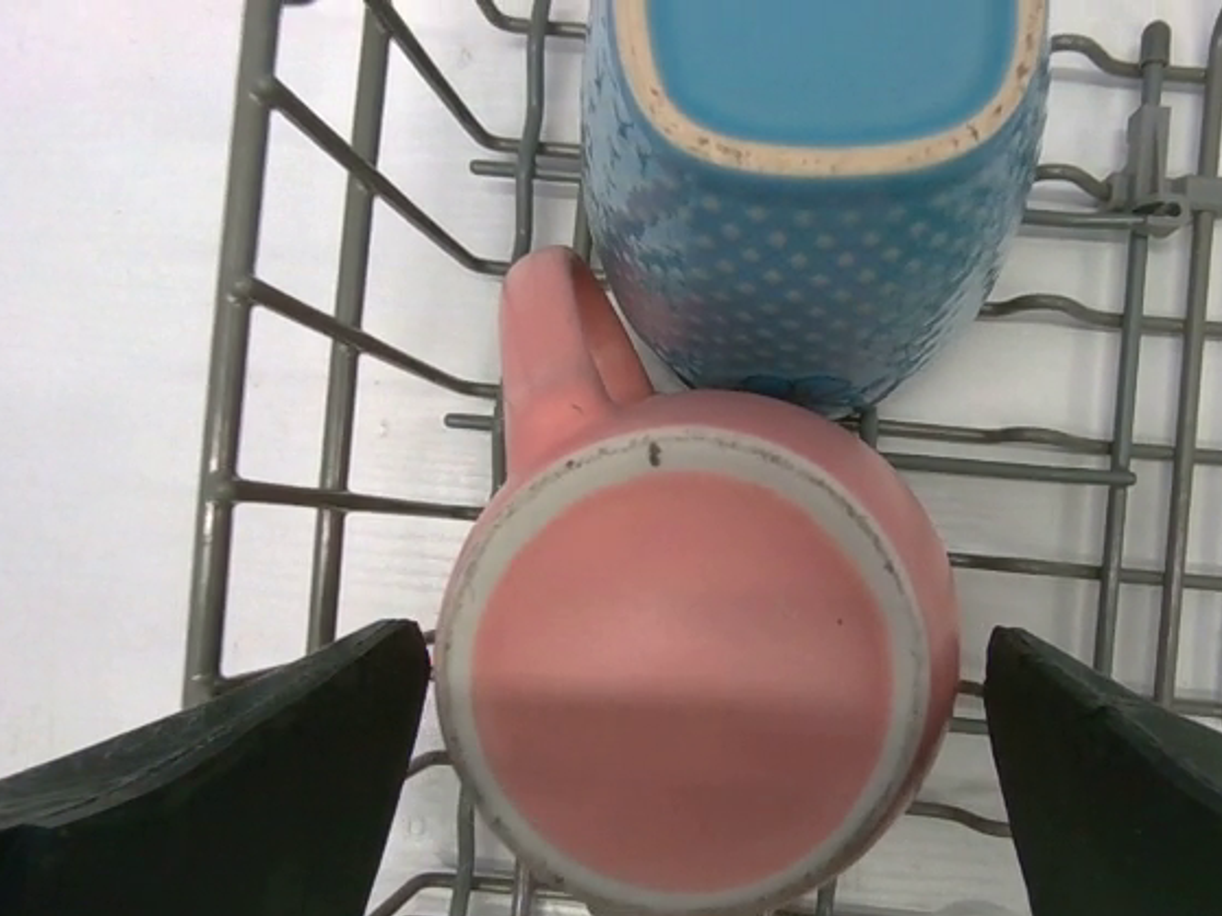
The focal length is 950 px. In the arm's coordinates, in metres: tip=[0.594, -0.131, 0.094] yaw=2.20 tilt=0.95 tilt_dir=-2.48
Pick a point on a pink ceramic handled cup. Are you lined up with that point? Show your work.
Pink ceramic handled cup: pixel (696, 624)
Going straight down, the gripper lands at: (701, 643)
Gap right in the picture ≈ 0.003 m
Gap up in the picture ≈ 0.004 m
Picture right, in the arm's axes = (cos(yaw), sin(yaw)) = (cos(2.20), sin(2.20)) = (-0.589, 0.808)
Picture up, in the arm's axes = (-sin(yaw), cos(yaw)) = (-0.808, -0.589)
Move = gap right · picture right + gap up · picture up = 0.003 · (-0.589, 0.808) + 0.004 · (-0.808, -0.589) = (-0.005, 0.000) m
New position = tip + move = (0.594, -0.131) + (-0.005, 0.000) = (0.589, -0.131) m
Distance to move = √((-0.005)² + 0.000²) = 0.005 m
Lined up (within 0.02 m)? 0.005 < 0.02, so yes
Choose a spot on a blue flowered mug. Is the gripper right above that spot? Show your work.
Blue flowered mug: pixel (812, 130)
Going straight down, the gripper lands at: (701, 643)
Gap right in the picture ≈ 0.016 m
Gap up in the picture ≈ 0.059 m
Picture right, in the arm's axes = (cos(yaw), sin(yaw)) = (cos(2.20), sin(2.20)) = (-0.589, 0.808)
Picture up, in the arm's axes = (-sin(yaw), cos(yaw)) = (-0.808, -0.589)
Move = gap right · picture right + gap up · picture up = 0.016 · (-0.589, 0.808) + 0.059 · (-0.808, -0.589) = (-0.057, -0.022) m
New position = tip + move = (0.594, -0.131) + (-0.057, -0.022) = (0.537, -0.153) m
Distance to move = √((-0.057)² + (-0.022)²) = 0.061 m
Lined up (within 0.02 m)? 0.061 ≥ 0.02, so no
